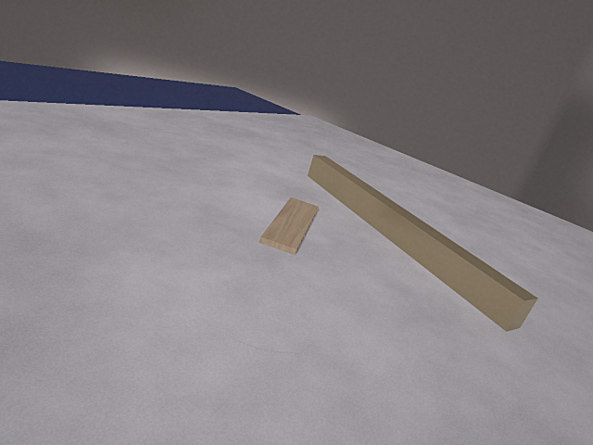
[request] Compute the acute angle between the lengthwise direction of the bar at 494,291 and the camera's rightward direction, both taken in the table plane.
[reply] 60°.
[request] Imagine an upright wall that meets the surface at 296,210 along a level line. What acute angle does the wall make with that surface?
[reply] 90°.
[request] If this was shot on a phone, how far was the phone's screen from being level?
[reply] 67°.
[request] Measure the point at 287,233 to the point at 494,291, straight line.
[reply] 12.6 centimetres.
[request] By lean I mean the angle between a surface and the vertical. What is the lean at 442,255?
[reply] 0°.
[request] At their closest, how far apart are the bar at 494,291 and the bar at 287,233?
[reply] 3.7 centimetres.
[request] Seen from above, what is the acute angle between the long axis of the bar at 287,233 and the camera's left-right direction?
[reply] 77°.
